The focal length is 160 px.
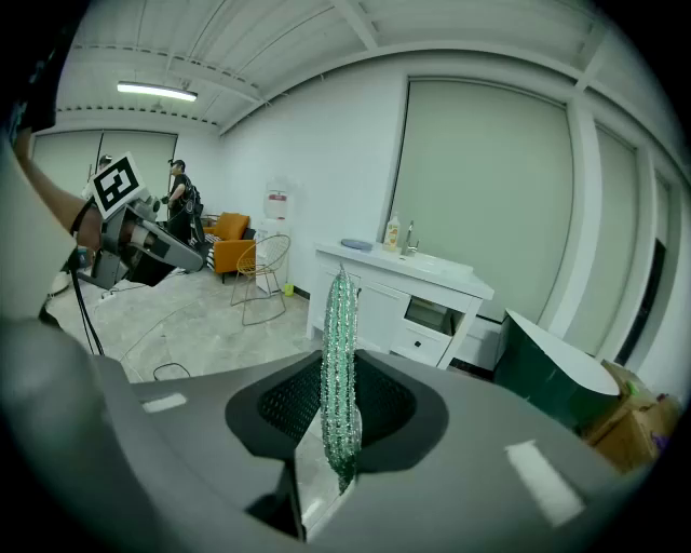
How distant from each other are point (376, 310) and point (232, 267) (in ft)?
6.115

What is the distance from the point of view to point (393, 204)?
4.369ft

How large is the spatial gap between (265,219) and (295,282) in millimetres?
810

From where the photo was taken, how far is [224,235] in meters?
2.416

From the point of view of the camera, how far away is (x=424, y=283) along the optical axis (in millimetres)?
757

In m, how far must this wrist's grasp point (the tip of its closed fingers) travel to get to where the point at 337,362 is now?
0.013

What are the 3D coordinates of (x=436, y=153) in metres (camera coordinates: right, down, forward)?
(0.744, -0.966, 1.050)

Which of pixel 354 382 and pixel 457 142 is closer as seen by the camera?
pixel 354 382

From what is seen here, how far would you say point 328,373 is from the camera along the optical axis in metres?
0.089

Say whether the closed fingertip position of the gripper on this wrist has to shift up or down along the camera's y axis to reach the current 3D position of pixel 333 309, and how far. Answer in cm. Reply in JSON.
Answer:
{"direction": "up", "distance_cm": 2.8}

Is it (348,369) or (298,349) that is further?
(298,349)

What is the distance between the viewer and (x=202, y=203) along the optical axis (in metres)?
2.806

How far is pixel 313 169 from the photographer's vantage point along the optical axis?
59.12 inches

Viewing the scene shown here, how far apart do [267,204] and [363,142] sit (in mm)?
1159

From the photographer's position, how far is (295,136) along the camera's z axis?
1545 millimetres

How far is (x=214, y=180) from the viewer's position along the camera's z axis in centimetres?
281.8

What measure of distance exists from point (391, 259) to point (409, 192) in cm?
74.5

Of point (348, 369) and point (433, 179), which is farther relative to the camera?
point (433, 179)

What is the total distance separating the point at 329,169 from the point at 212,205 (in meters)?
3.366

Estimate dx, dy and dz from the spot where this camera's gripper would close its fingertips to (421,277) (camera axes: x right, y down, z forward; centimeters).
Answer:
(38.0, -3.2, 64.7)

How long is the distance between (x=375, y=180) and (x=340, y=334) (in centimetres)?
139.5

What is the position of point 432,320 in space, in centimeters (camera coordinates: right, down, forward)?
(60.3, 33.0, 102.7)

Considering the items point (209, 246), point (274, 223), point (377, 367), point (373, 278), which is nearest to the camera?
point (377, 367)

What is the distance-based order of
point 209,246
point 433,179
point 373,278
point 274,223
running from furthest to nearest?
point 209,246 > point 274,223 > point 433,179 > point 373,278

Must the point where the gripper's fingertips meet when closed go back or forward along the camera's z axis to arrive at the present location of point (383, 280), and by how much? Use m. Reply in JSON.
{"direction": "forward", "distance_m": 0.761}

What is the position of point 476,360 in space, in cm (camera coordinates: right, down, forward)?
(112.6, 75.0, 107.3)

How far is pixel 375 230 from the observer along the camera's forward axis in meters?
1.314
